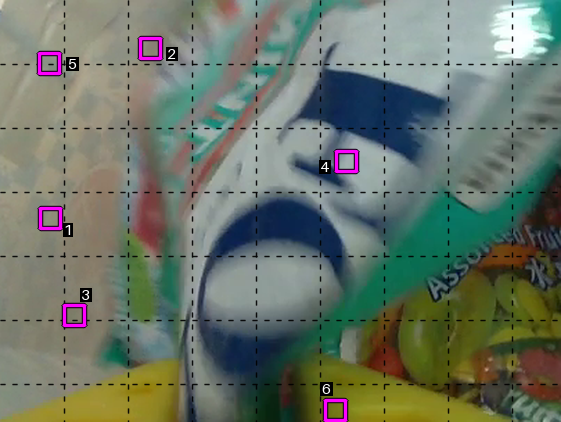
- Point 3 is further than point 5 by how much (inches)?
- 1.3 in
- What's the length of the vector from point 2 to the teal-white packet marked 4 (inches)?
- 6.9 in
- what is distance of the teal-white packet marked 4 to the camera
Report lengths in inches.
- 2.8 in
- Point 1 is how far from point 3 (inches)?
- 1.7 in
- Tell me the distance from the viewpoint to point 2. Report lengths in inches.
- 8.7 in
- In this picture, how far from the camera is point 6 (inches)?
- 2.9 in
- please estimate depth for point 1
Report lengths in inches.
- 8.2 in
